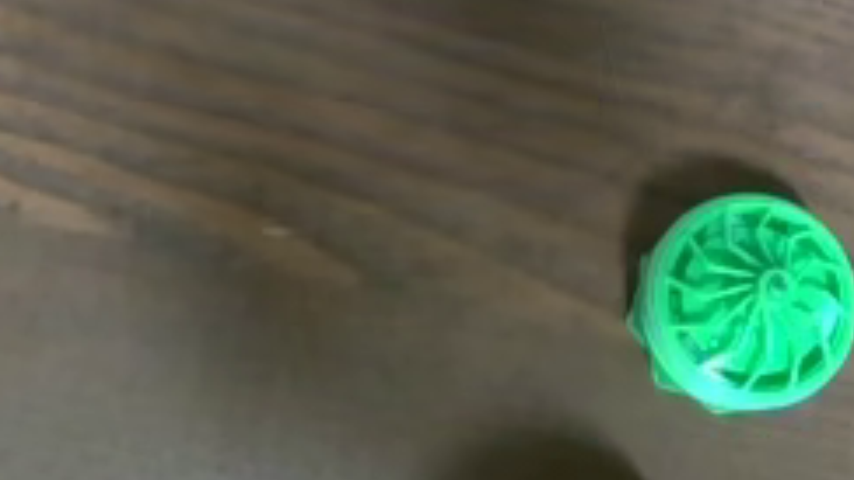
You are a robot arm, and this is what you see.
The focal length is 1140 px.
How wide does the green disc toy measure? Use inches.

2.0 in

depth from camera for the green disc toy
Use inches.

10.4 in

